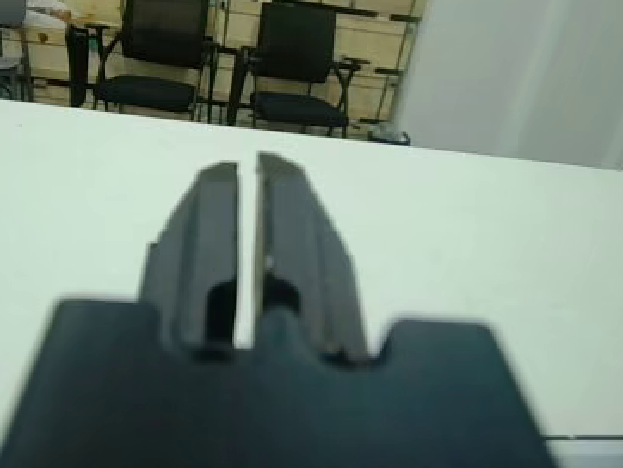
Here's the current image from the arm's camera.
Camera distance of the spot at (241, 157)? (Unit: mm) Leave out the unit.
566

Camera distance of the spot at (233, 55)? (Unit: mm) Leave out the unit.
2710

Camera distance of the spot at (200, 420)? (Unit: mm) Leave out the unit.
51

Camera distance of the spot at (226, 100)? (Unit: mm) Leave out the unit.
2788

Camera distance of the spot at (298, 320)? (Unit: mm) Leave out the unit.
70

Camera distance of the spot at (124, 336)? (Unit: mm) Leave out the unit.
58

